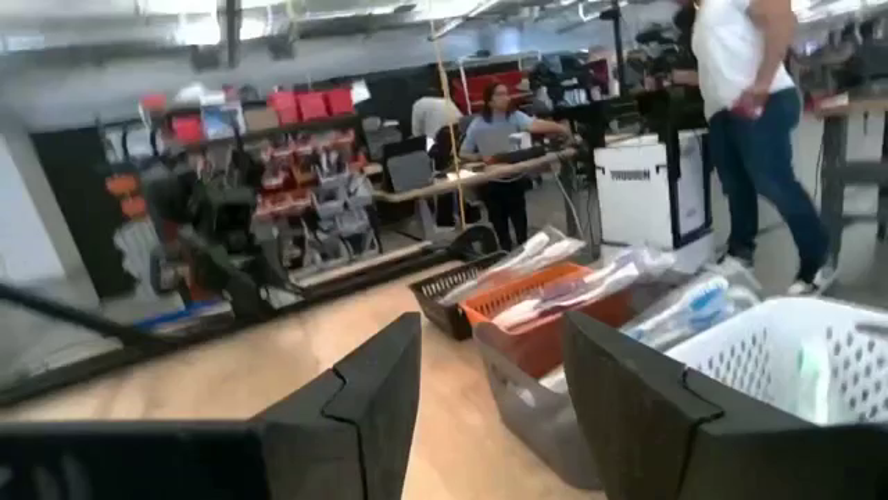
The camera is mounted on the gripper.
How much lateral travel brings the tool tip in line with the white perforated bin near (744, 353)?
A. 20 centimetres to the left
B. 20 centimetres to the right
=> B
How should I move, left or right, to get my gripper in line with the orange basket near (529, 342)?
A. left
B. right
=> B
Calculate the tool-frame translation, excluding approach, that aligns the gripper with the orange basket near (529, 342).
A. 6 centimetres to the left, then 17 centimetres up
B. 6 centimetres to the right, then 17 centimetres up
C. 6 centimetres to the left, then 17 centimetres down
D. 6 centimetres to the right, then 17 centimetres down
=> D
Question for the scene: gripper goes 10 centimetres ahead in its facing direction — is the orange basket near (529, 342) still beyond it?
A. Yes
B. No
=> A
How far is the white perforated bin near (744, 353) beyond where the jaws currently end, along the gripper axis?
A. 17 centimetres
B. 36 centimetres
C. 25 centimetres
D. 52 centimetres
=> A
